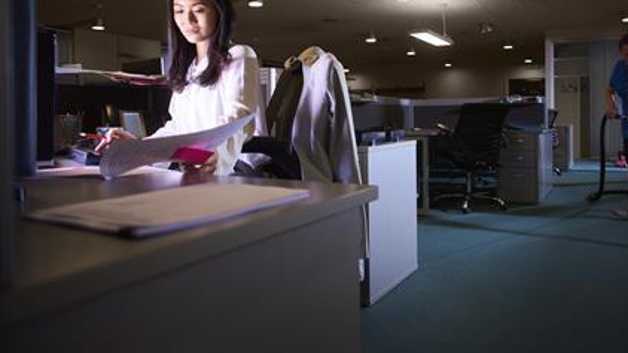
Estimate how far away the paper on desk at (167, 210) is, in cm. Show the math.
Edge pixels: (29, 217), (308, 192)
True span ≈ 32.0 cm
Span in the image = sqrt((308 - 29)^2 + (217 - 192)^2) = 280 px
Focal length ≈ 500 px
Depth = focal length * true span / span in the image = 500 * 32.0 / 280 = 57.1 cm
